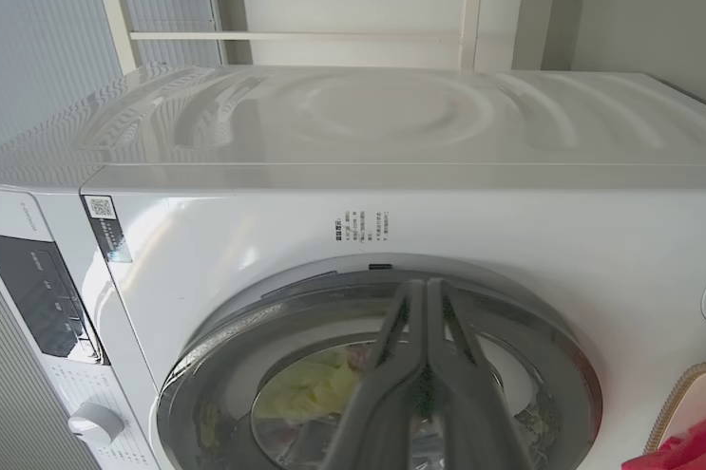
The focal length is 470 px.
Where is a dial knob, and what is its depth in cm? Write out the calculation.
Location: (93, 422)
Endpoints: (78, 409), (112, 440)
Size in pixels = √((112 − 78)² + (440 − 409)²) = 46 px
Actual size ≈ 4.9 cm
Distance from the camera = focal length × actual size / size in pixels = 470 × 4.9 / 46 = 50.1 cm
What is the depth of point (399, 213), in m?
0.376
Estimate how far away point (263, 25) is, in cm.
106.2
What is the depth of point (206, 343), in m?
0.382
